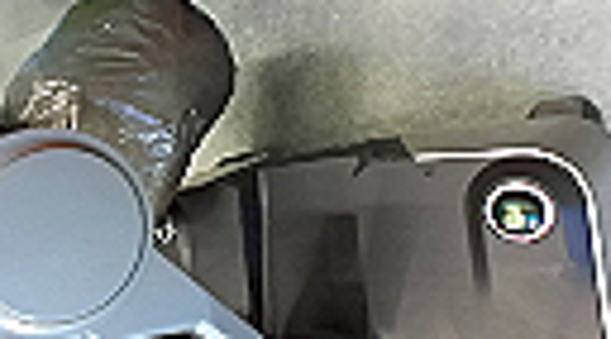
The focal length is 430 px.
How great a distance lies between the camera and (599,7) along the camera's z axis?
0.534m

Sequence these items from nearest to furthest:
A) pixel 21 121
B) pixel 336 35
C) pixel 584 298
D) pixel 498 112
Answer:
pixel 584 298 < pixel 21 121 < pixel 498 112 < pixel 336 35

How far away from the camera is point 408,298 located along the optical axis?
45.3 centimetres

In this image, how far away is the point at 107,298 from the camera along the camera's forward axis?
27.2 centimetres

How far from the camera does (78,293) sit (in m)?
0.259

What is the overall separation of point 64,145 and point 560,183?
0.369 meters

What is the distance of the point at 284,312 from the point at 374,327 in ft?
0.549

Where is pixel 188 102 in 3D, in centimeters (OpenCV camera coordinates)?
(-15.4, -8.9, 57.0)

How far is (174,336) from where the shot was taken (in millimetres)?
324

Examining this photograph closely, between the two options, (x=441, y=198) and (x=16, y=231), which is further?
(x=441, y=198)

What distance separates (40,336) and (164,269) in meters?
0.084

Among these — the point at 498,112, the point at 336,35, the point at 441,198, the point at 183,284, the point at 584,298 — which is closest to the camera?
the point at 183,284

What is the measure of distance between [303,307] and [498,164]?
1.075ft

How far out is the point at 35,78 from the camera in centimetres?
53.4

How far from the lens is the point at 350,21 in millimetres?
735

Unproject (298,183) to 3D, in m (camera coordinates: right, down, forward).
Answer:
(-0.010, 0.020, 0.599)

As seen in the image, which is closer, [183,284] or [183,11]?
[183,284]

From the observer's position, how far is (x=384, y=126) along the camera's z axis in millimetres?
737

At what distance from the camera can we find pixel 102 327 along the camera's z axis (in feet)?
0.900

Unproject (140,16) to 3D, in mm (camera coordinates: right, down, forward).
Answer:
(-210, -196, 549)

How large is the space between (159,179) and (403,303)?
1.102ft

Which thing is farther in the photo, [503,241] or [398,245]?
[398,245]

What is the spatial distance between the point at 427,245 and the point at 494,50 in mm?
340
